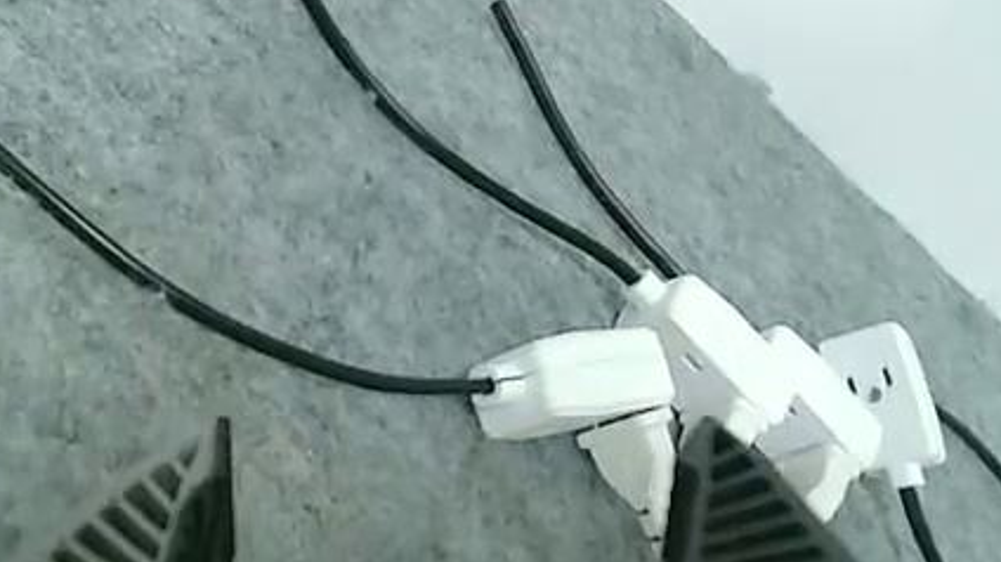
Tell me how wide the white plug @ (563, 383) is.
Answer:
Roughly 2.4 cm.
